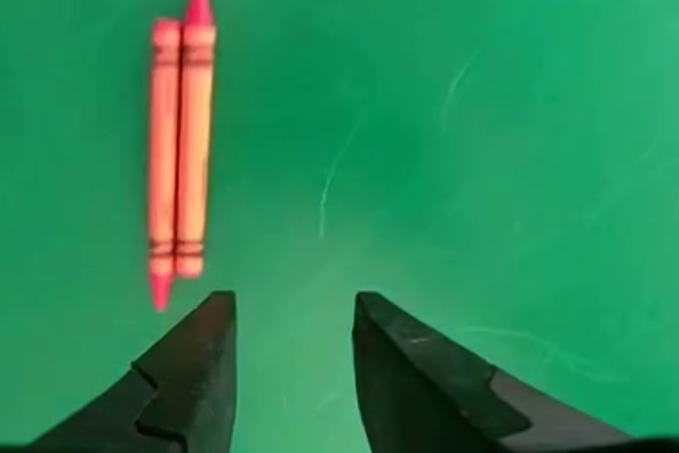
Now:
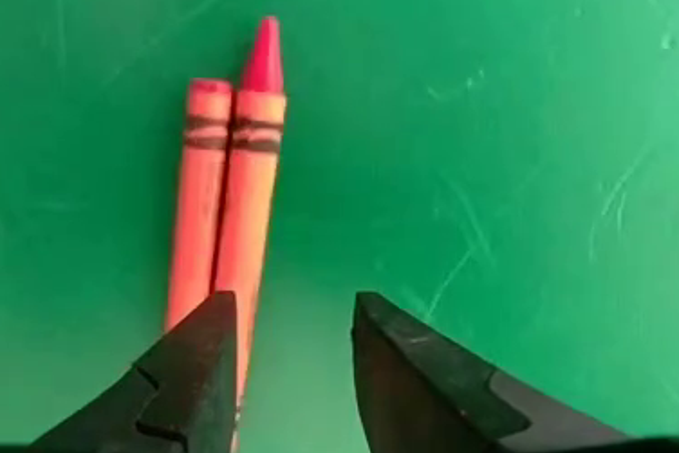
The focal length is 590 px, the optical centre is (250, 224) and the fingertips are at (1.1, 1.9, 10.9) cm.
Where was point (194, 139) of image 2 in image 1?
[158, 61]
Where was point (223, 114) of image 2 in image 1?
[175, 43]
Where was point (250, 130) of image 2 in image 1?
[193, 52]
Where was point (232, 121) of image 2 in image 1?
[181, 47]
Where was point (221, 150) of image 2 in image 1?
[175, 68]
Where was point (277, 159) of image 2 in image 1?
[212, 70]
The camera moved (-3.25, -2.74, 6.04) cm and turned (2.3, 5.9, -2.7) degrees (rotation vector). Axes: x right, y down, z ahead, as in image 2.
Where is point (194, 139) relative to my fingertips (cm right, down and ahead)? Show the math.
Same point in image 1: (158, 61)
Lens distortion: small
With the camera's turn undone = (158, 61) rotated by (-2.3, -5.9, 2.7) degrees = (103, 77)
Parallax in x = 103 - 194 = -91 px
Pixels from centre = 103 - 250 = -147 px
Depth = (focal length · move right - pixels from centre · move ahead) / parallax = (590 · (-3.25) - (-147) · 6.04) / (-91) = (-1917.5 - (-887.88)) / (-91) = -1029.62 / (-91) = 11.3 cm
Right of the camera = (x - centre x) · depth / focal length = (194 - 250) · 11.3 / 590 = -1.1 cm
Down from the camera = (y - centre y) · depth / focal length = (139 - 224) · 11.3 / 590 = -1.6 cm
Offset = (right, down, depth) - fingertips = (-1.1, -1.6, 11.3) - (1.1, 1.9, 10.9) = (-2.2, -3.5, 0.4) cm
If I closed now, would that point be between the fingertips? no
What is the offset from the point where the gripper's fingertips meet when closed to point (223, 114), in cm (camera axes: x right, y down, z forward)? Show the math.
Same point in image 1: (175, 43)
Lens distortion: small
With the camera's turn undone = (175, 43) rotated by (-2.3, -5.9, 2.7) degrees = (122, 61)
Parallax in x = 122 - 223 = -101 px
Pixels from centre = 122 - 250 = -128 px
Depth = (focal length · move right - pixels from centre · move ahead) / parallax = (590 · (-3.25) - (-128) · 6.04) / (-101) = (-1917.5 - (-773.12)) / (-101) = -1144.38 / (-101) = 11.3 cm
Right of the camera = (x - centre x) · depth / focal length = (223 - 250) · 11.3 / 590 = -0.5 cm
Down from the camera = (y - centre y) · depth / focal length = (114 - 224) · 11.3 / 590 = -2.1 cm
Offset = (right, down, depth) - fingertips = (-0.5, -2.1, 11.3) - (1.1, 1.9, 10.9) = (-1.6, -4.0, 0.4) cm
If I closed now, would that point be between the fingertips? no
